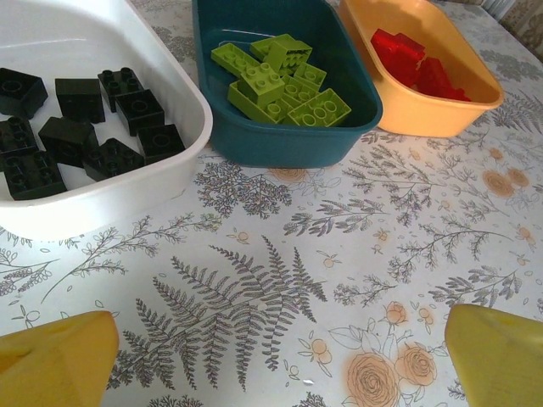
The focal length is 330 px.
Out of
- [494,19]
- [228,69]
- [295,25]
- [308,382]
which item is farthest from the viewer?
[494,19]

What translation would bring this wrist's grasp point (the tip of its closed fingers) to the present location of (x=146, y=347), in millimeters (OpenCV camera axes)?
(-82, 56, 113)

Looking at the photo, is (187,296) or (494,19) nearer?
(187,296)

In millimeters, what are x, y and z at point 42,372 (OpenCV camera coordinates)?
(-47, 34, 67)

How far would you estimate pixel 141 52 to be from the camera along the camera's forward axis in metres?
0.30

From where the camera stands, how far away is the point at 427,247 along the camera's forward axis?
1.008 feet

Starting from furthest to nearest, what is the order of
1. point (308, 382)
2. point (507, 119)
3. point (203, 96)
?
point (507, 119) > point (203, 96) > point (308, 382)

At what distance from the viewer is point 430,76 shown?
42.2 centimetres

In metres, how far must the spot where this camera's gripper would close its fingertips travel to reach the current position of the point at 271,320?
0.15

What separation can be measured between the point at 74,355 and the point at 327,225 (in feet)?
0.78

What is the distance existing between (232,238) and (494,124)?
41.8cm

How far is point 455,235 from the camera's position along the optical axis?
1.063 ft

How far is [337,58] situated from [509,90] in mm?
351

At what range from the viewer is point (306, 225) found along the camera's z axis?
0.29 meters

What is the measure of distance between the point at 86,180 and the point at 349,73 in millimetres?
270

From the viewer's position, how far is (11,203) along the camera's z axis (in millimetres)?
169

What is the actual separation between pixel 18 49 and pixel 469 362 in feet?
1.35

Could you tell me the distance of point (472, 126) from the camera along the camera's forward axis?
44.1 centimetres

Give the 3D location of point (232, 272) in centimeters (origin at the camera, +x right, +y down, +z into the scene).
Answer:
(-3.1, 5.1, 24.8)

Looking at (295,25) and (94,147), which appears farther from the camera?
(295,25)

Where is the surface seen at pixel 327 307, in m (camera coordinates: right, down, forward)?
(0.040, 0.078, 0.250)

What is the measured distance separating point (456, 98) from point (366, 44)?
0.13 meters

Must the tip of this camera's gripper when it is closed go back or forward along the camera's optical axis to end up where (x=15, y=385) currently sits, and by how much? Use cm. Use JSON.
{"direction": "back", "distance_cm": 3.3}

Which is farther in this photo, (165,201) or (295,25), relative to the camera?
(295,25)

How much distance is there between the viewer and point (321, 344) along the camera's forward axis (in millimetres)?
234

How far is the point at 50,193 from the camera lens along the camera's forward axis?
0.763 ft

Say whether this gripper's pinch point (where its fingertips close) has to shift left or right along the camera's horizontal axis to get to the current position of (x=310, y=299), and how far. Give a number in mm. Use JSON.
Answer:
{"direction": "right", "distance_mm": 25}
